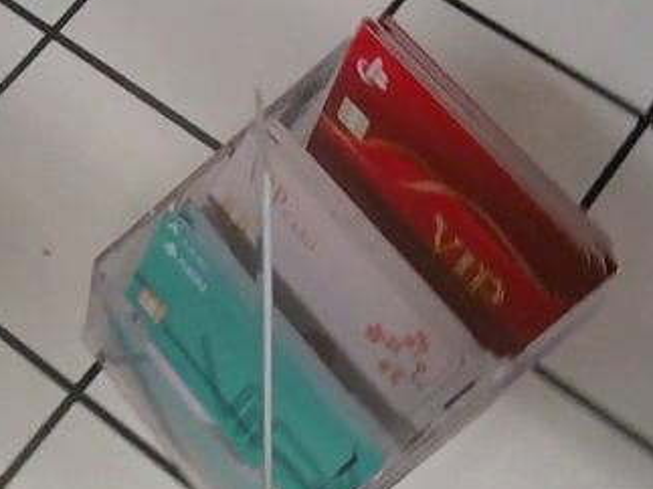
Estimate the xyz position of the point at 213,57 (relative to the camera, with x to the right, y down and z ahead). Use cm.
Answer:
(-4.3, -6.9, 30.5)

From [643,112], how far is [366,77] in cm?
12.8

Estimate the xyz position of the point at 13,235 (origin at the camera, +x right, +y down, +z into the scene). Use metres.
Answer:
(-0.112, -0.003, 0.278)

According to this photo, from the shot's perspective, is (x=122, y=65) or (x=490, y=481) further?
(x=122, y=65)

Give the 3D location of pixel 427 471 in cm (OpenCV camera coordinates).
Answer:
(3.2, 7.3, 25.5)

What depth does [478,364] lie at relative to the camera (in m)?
0.207

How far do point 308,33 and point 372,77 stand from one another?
95 mm

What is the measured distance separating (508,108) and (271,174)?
113mm

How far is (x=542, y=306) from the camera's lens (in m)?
0.216

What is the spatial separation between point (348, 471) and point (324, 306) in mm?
46

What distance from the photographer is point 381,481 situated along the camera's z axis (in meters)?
0.219

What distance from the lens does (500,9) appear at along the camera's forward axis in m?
0.316

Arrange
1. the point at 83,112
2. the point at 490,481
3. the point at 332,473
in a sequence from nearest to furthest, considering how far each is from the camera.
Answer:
1. the point at 332,473
2. the point at 490,481
3. the point at 83,112

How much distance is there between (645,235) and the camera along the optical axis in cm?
28.6

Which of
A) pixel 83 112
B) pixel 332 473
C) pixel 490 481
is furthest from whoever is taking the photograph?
pixel 83 112

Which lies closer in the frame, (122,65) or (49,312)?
(49,312)

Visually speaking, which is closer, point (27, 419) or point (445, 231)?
point (445, 231)

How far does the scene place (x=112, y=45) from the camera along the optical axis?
306 mm

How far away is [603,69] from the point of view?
308mm

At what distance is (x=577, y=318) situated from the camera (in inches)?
8.56

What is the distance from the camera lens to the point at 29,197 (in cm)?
28.4

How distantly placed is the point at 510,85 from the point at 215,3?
0.115 meters
